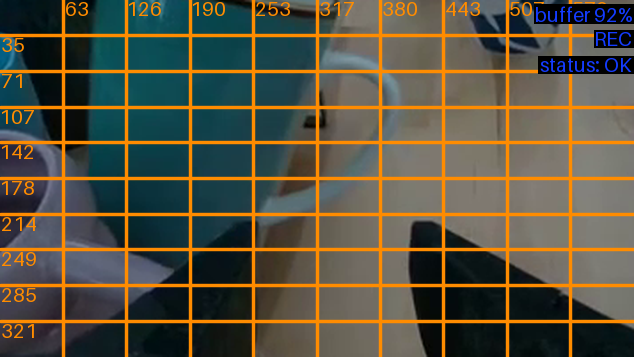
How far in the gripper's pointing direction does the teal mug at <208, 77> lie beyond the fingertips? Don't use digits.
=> nine centimetres
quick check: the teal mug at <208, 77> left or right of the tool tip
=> left
